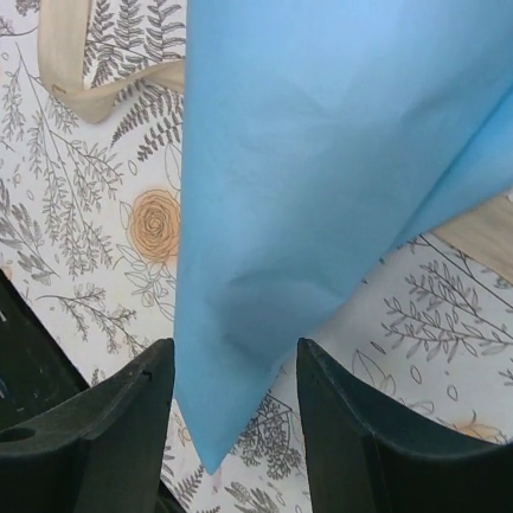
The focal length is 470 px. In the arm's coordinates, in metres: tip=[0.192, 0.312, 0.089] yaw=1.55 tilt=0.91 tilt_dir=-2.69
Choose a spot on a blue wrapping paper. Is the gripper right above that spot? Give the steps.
Blue wrapping paper: at (350, 123)
Where the gripper would land: (281, 332)
Error right in the picture ~ 0.034 m
Error up in the picture ~ 0.069 m
Picture right, in the arm's axes = (cos(yaw), sin(yaw)) = (cos(1.55), sin(1.55)) = (0.021, 1.000)
Picture up, in the arm's axes = (-sin(yaw), cos(yaw)) = (-1.000, 0.021)
Move = error right * picture right + error up * picture up = 0.034 * (0.021, 1.000) + 0.069 * (-1.000, 0.021) = (-0.068, 0.035) m
Goal = tip + move = (0.192, 0.312) + (-0.068, 0.035) = (0.124, 0.347) m
Length of the move = sqrt((-0.068)**2 + 0.035**2) = 0.076 m
Lined up (within 0.02 m)? 0.076 >= 0.02, so no
